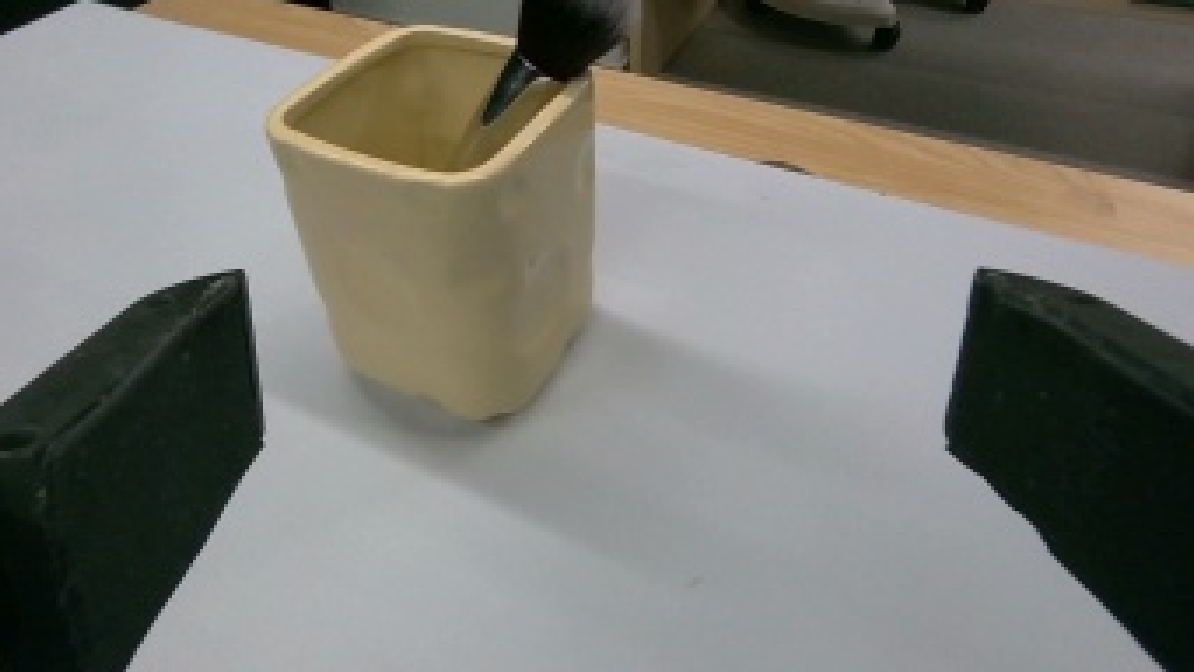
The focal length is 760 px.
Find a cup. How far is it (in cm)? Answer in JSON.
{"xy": [435, 246], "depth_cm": 20.9}
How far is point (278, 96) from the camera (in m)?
0.468
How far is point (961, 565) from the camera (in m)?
0.224
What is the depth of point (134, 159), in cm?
42.0
